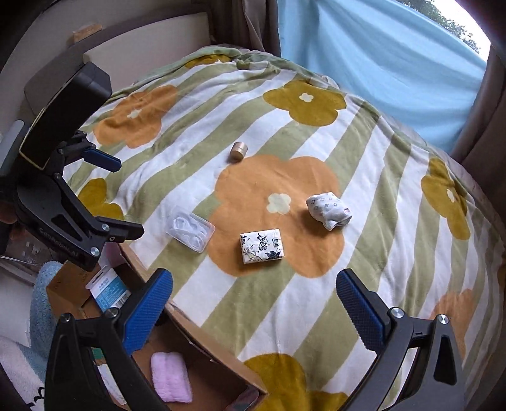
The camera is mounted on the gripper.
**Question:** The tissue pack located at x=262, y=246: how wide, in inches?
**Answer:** 2.5 inches.

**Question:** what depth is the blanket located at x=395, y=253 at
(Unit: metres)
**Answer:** 0.284 metres.

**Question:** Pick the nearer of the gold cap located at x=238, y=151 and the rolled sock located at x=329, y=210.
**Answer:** The rolled sock.

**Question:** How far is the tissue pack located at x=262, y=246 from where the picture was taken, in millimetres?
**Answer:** 291 millimetres.

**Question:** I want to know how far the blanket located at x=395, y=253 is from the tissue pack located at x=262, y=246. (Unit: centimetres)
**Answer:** 25.1 centimetres.

